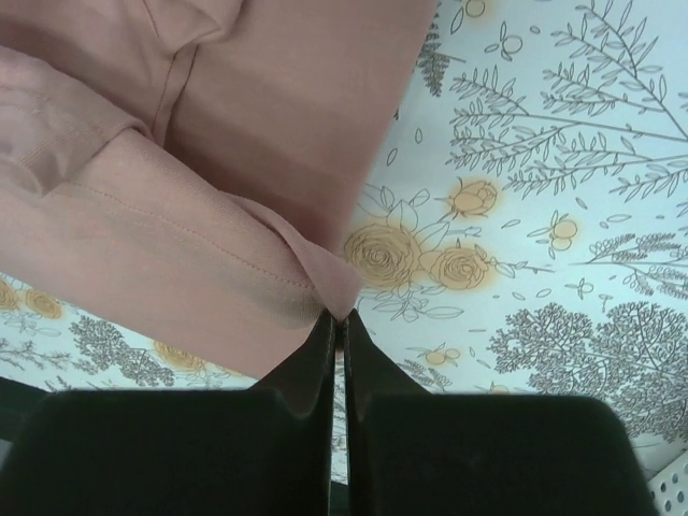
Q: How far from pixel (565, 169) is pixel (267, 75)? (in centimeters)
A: 13.3 centimeters or so.
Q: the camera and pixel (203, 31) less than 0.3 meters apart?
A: yes
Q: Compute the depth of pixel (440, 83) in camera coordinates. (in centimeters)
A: Roughly 17.0 centimeters.
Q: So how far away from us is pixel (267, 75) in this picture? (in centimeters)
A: Close to 17.5 centimeters.
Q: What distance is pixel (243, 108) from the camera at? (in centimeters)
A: Around 18.4 centimeters.
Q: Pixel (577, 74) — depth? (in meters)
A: About 0.159 meters.
